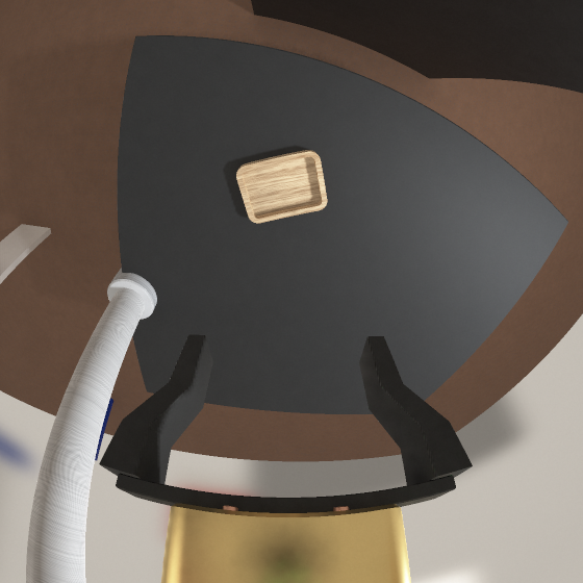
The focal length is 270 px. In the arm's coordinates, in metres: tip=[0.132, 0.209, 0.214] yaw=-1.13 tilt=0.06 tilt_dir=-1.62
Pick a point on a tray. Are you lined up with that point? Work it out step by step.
Tray: pixel (282, 185)
Spot straight below the gripper: (277, 189)
Error right in the image ≈ 0.008 m
Error up in the image ≈ 0.005 m
Image right, in the arm's axes = (cos(yaw), sin(yaw)) = (cos(-1.13), sin(-1.13)) = (0.427, -0.904)
Image up, in the arm's axes = (-sin(yaw), cos(yaw)) = (0.904, 0.427)
Move = error right × image right + error up × image up = 0.008 × (0.427, -0.904) + 0.005 × (0.904, 0.427) = (0.008, -0.005) m
New position = tip + move = (0.132, 0.209) + (0.008, -0.005) = (0.140, 0.204) m
Length of the move = √(0.008² + (-0.005)²) = 0.009 m
Lined up (within 0.02 m)? 0.009 < 0.02, so yes
